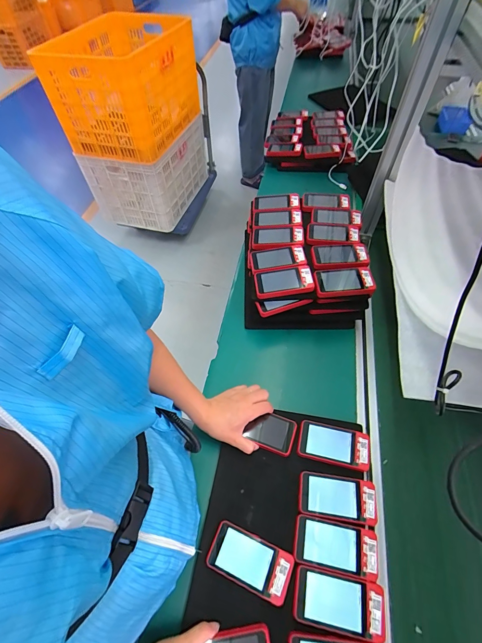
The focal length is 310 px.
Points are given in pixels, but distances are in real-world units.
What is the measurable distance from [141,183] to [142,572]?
5.349 feet

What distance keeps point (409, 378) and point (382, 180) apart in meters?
0.510

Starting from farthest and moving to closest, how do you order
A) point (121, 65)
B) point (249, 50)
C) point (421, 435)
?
point (249, 50) → point (121, 65) → point (421, 435)

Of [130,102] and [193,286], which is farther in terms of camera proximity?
[193,286]

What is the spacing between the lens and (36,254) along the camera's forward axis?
8.00 inches

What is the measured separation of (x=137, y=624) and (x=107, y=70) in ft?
5.423

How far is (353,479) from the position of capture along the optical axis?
515 mm

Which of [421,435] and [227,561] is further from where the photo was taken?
[421,435]

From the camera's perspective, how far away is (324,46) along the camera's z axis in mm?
1749

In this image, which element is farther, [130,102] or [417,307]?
[130,102]

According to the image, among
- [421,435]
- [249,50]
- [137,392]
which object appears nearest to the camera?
[137,392]

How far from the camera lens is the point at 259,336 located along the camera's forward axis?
73.6 cm

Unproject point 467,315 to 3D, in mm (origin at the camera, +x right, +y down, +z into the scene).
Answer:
(392, -10, 539)

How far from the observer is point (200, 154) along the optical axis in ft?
6.292

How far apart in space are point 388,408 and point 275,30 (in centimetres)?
188.9

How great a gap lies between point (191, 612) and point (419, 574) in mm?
337

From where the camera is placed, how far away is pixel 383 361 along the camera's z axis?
731 millimetres

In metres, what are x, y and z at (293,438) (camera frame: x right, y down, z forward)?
(0.094, 0.209, 0.558)

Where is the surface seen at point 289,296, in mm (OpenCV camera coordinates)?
(101, -53, 655)

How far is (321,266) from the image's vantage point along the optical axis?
677mm

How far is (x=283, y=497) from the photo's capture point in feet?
1.685

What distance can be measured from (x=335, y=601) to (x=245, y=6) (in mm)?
2173

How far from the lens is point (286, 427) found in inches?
22.39
